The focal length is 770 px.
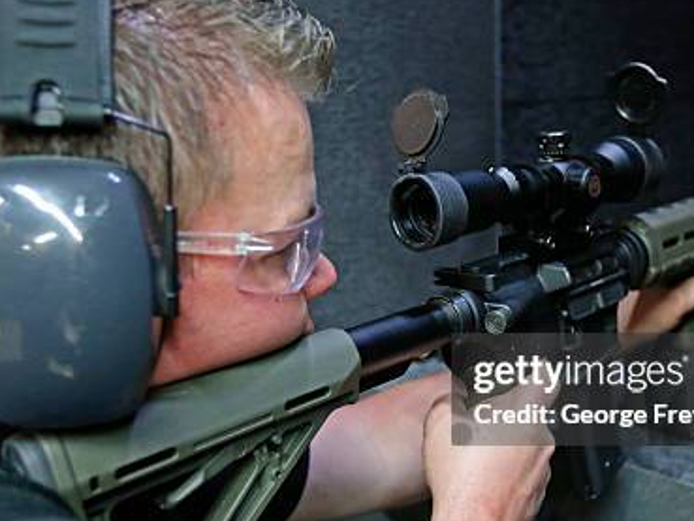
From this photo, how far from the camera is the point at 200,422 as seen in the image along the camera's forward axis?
532 millimetres

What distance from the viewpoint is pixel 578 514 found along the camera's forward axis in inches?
37.4

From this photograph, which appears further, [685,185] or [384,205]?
[685,185]

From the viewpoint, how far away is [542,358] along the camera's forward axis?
77 centimetres

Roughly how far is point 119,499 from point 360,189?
2.27 ft

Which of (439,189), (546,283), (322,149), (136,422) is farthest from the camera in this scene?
(322,149)

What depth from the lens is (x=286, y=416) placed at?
1.93 ft

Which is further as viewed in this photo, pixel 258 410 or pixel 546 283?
pixel 546 283

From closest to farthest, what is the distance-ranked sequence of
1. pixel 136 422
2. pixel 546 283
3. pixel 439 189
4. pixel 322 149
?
pixel 136 422 → pixel 439 189 → pixel 546 283 → pixel 322 149

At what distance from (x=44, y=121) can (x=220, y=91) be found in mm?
123

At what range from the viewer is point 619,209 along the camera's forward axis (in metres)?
1.25

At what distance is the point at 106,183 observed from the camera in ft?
1.41

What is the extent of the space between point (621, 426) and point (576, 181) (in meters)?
0.33

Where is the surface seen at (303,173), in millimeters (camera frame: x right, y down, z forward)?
(-32, -63, 568)

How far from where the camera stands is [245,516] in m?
0.58

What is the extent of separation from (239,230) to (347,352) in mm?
152

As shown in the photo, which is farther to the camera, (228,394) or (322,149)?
(322,149)

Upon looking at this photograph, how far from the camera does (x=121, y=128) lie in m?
0.45

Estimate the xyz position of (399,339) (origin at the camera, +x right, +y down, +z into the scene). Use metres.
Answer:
(0.05, 0.07, 0.67)

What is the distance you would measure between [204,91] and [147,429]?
0.22 meters

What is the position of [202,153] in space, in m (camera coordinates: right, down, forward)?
(-0.09, -0.07, 0.50)

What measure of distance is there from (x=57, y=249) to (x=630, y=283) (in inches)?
25.7

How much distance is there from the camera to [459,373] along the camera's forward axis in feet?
2.43
